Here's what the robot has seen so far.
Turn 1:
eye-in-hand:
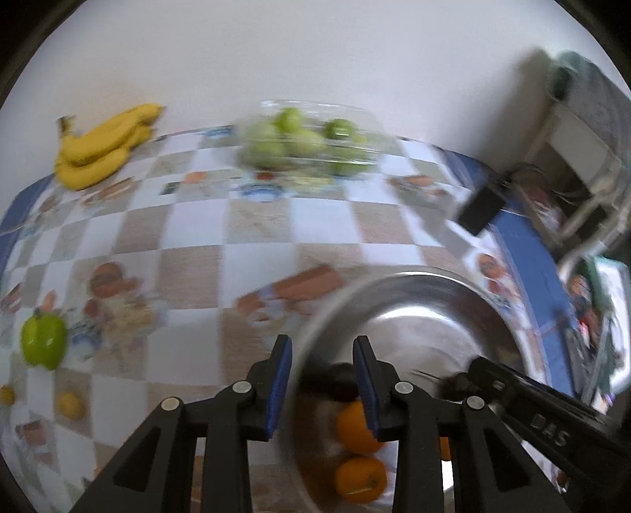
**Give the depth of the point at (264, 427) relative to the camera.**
0.063m.

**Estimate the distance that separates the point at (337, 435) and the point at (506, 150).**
0.673m.

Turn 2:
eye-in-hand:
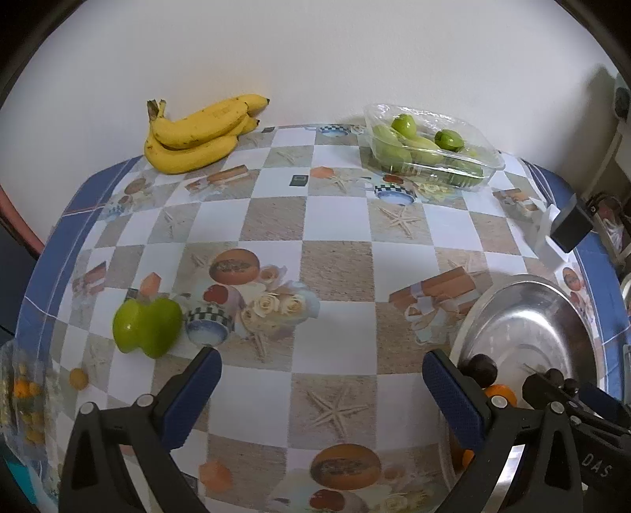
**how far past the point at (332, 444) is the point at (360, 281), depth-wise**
0.063m.

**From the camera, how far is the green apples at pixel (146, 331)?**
0.165m.

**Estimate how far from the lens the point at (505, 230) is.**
0.241m.

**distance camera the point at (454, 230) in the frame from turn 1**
0.239m.

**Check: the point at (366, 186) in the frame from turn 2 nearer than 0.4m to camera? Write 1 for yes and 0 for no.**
1

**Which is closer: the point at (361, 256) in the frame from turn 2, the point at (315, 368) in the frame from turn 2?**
The point at (315, 368) in the frame from turn 2.

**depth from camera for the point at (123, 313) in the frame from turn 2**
0.168m.

